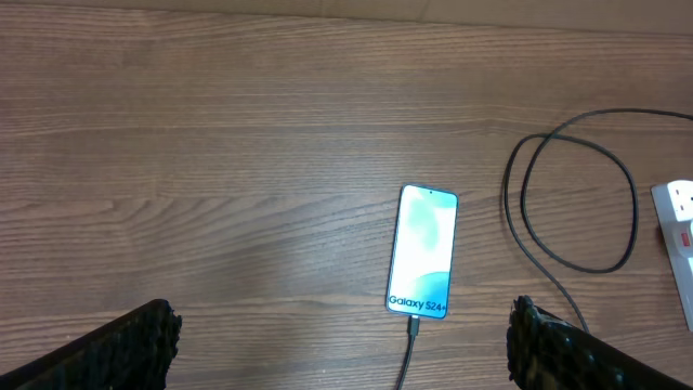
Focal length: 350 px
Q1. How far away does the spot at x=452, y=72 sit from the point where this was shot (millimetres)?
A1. Around 505 millimetres.

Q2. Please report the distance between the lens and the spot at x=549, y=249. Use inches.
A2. Around 18.4 inches.

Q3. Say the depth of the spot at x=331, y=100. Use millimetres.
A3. Around 469 millimetres.

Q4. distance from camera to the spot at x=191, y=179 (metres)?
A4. Around 0.421 metres.

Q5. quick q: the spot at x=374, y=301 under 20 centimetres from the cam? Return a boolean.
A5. False

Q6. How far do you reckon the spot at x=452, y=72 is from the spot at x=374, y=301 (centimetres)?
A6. Around 33.8 centimetres.

